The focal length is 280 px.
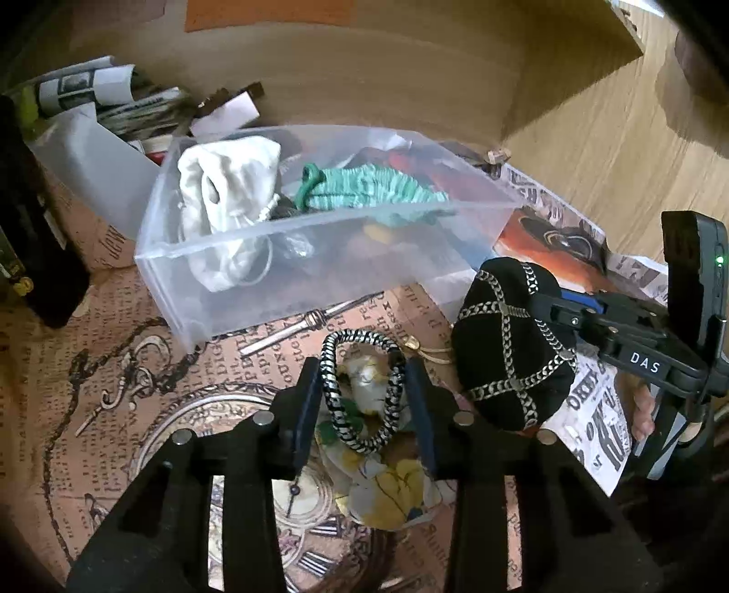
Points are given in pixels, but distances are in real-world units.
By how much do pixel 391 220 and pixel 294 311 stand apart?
0.08 m

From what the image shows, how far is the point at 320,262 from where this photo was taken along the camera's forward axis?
0.479ft

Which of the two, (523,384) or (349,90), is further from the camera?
(349,90)

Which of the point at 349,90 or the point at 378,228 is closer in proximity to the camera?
the point at 378,228

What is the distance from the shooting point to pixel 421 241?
0.574 feet

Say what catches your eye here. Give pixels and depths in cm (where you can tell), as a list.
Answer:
- floral cloth [387,484]: 10.1 cm
- clear plastic bin [292,292]
- black-and-white braided band [360,388]
- white cloth [228,192]: 12.9 cm
- thin metal pin [310,319]: 17.7 cm

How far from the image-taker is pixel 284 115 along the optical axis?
0.30 m

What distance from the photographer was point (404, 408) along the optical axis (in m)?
0.12

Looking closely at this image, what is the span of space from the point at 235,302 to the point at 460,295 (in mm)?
162

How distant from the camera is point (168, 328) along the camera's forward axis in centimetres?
15.2

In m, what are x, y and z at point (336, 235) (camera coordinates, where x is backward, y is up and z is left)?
(-0.135, 0.029, 0.014)

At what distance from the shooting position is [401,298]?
7.88 inches

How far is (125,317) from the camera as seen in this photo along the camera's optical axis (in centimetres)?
14.9

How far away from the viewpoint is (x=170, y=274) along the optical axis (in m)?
0.10

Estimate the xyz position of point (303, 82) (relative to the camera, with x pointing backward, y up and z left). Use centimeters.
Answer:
(-27.6, 27.1, 7.8)

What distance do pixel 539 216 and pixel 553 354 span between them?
31.6cm

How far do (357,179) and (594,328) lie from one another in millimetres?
191

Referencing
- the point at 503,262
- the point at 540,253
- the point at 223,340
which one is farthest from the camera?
the point at 540,253
